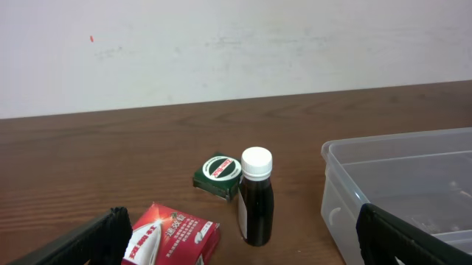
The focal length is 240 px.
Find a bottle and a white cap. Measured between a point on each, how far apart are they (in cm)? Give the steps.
Bottle: pixel (256, 193), depth ≈ 23.5 cm
White cap: pixel (256, 159), depth ≈ 22.5 cm
Difference in the image plane ≈ 3.5 cm
Depth difference = 23.5 - 22.5 = 1.0 cm
Straight-line distance = sqrt(difference in the image plane^2 + depth difference^2) = sqrt(3.5^2 + 1.0^2) = 3.6 cm
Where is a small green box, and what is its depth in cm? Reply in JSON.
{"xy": [217, 177], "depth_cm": 33.5}
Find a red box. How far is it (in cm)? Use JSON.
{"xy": [175, 238], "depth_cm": 24.1}
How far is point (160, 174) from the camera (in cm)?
38.3
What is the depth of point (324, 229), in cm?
28.6
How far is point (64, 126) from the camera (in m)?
0.532
